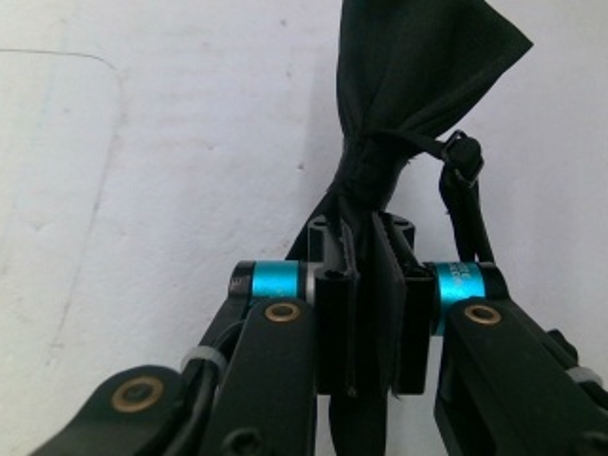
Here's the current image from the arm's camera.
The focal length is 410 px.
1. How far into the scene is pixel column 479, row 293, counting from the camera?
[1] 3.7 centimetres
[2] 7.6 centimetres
2
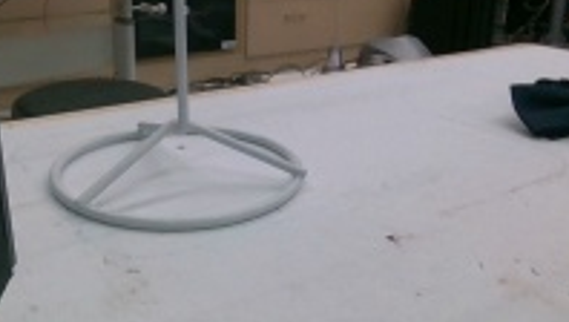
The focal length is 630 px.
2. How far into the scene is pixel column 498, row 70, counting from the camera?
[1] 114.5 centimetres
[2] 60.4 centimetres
2
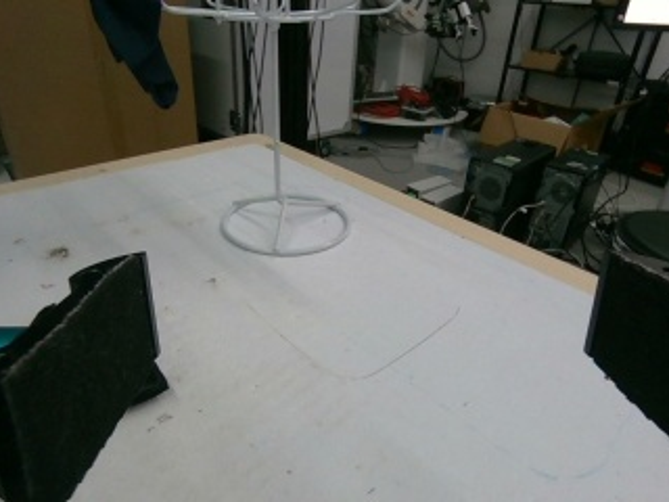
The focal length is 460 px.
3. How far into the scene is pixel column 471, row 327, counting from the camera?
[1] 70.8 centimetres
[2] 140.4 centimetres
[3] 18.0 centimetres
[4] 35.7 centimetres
4
